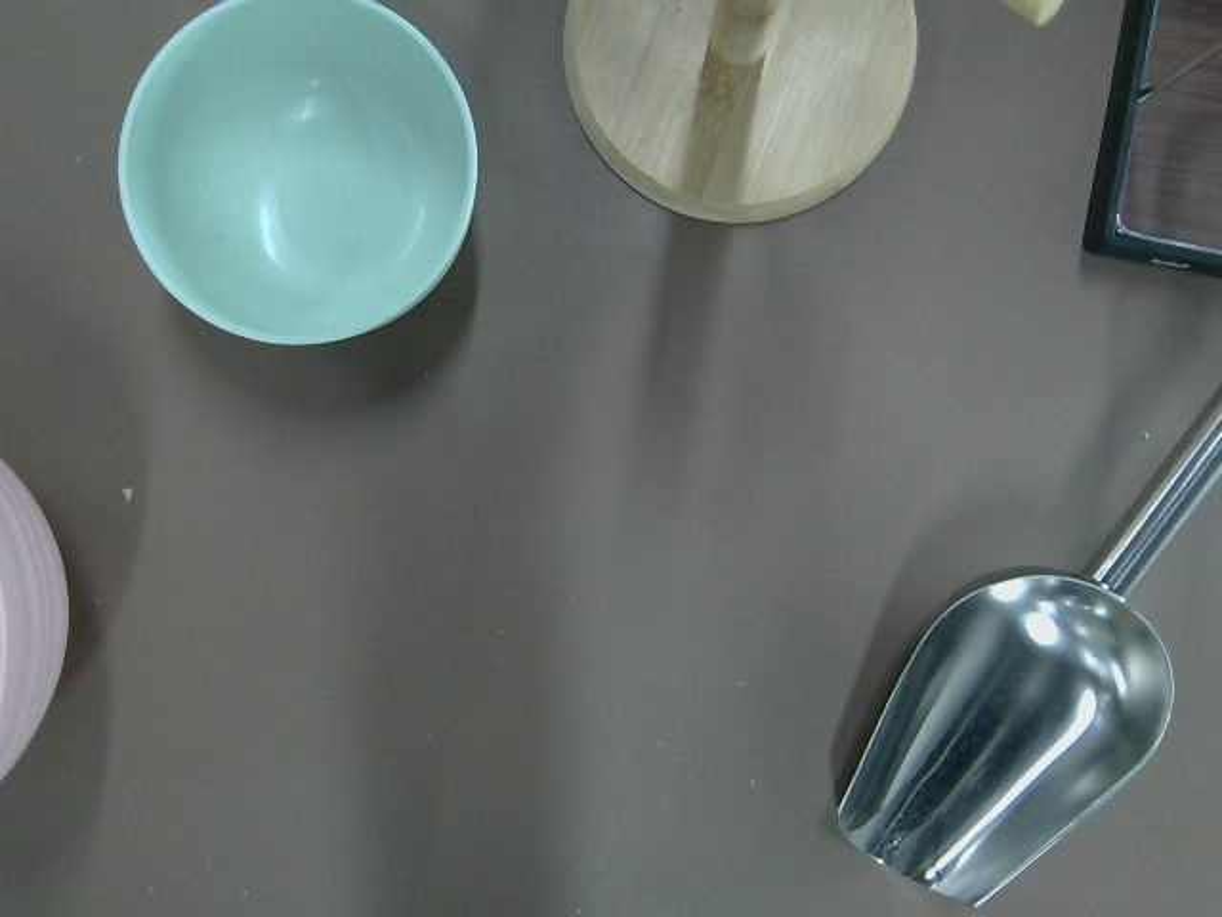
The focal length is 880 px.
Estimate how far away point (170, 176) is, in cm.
34.7
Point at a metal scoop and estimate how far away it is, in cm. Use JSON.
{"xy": [1028, 705], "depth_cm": 34.9}
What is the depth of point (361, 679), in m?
0.383
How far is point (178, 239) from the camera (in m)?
0.346
